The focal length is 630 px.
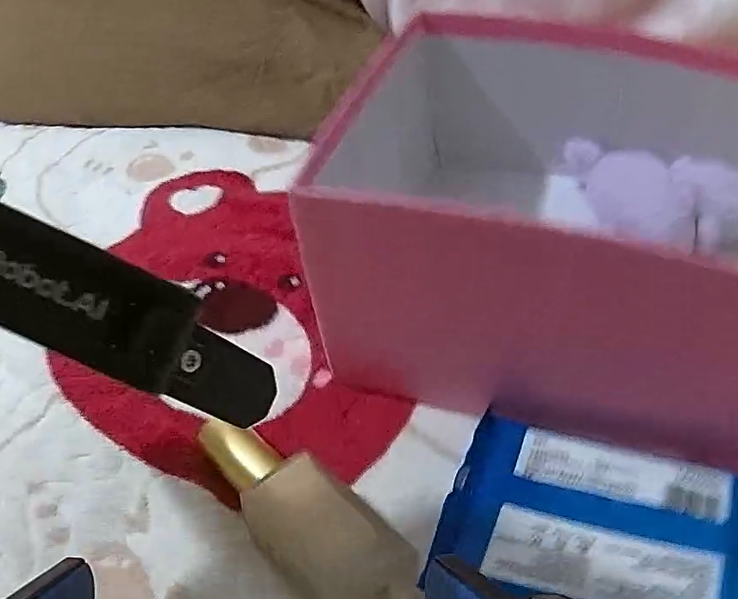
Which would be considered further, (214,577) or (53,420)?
(53,420)

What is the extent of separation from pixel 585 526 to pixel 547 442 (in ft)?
0.131

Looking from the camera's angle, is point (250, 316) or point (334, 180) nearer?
point (334, 180)

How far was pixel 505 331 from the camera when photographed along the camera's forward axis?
23.5 cm

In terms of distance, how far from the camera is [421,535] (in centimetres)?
23.1

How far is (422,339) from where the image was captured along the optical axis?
0.834ft

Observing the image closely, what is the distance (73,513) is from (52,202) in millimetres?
288

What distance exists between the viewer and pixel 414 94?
35.9 centimetres

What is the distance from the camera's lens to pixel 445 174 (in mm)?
413

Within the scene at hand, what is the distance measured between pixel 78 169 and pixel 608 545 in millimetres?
466

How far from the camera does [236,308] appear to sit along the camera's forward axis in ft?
1.085

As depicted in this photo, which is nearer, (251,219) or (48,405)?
(48,405)

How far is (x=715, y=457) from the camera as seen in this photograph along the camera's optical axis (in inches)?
9.21

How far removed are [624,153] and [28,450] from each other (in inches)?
14.35

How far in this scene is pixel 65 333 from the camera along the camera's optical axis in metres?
0.111

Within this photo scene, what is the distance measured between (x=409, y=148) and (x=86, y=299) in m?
0.275

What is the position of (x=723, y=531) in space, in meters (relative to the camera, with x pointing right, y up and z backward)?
(0.137, -0.078, -0.202)

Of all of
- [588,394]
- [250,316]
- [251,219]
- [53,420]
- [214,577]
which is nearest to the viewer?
[214,577]

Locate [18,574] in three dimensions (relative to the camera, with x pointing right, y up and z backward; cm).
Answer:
(-14.1, -10.9, -21.3)

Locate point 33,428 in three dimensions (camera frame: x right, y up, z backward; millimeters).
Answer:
(-161, -59, -274)

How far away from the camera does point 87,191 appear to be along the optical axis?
1.478 feet

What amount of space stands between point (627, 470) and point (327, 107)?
30.4cm

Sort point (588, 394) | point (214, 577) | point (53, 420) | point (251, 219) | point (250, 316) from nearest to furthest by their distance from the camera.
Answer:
point (214, 577)
point (588, 394)
point (53, 420)
point (250, 316)
point (251, 219)
